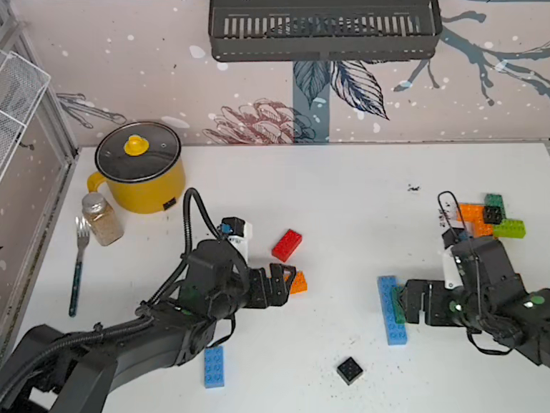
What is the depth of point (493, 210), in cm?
104.1
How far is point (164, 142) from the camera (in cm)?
107.1
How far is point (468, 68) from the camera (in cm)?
112.2
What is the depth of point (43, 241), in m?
1.13
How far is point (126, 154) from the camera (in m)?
1.05
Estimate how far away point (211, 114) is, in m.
1.21
